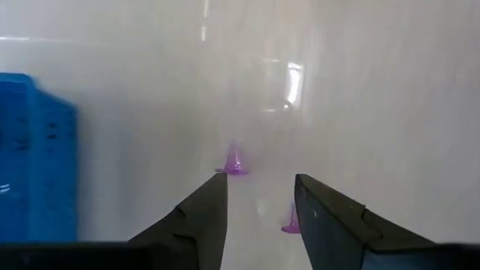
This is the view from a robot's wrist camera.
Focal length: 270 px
(1) Lateral offset direction of the blue basket at 20,121 relative to the TCP: left or right? Use a full sentence.
Solution: With respect to the fingers, the blue basket at 20,121 is located on the left.
(2) Along the direction of approach, how far does the blue basket at 20,121 lie ahead of the tips? Use a full sentence.
Solution: The forward distance from the fingertips along the gripper's axis to the blue basket at 20,121 is 8.5 centimeters.
(3) how much up/down does the arm need to go, in the gripper's frame, to face the blue basket at 20,121 straight on
Use a full sentence.
Solution: In the gripper's own frame, the blue basket at 20,121's up/down displacement from the approach line is 0.1 centimeters up.
